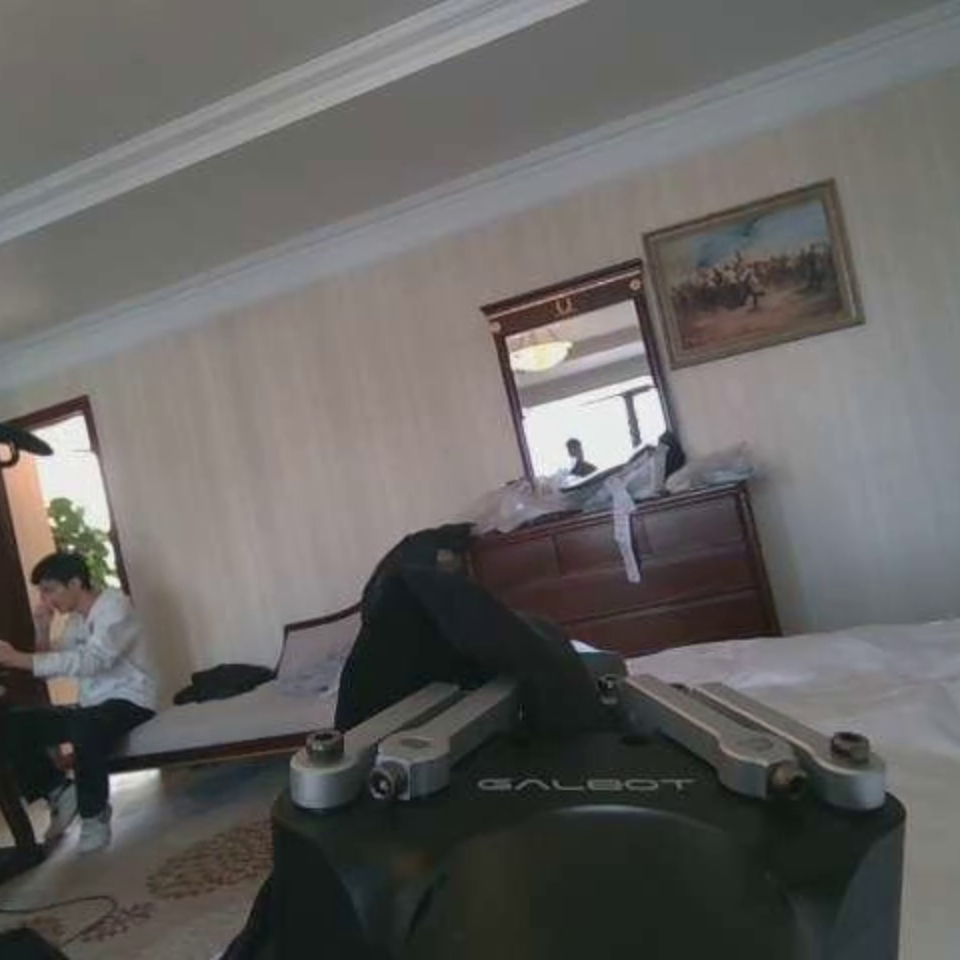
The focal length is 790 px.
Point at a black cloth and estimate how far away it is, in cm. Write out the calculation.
Location: (225, 681)
Edges: (189, 685), (272, 676)
Span in pixels = sqrt((272 - 189)^2 + (685 - 676)^2) = 83 px
Physical span ≈ 41.5 cm
Depth = focal length * physical span / span in pixels = 790 * 41.5 / 83 = 395.0 cm
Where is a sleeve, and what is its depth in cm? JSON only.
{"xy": [115, 635], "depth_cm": 346.2}
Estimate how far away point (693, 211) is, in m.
3.386
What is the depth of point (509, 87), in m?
2.906
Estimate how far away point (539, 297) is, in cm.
353.9
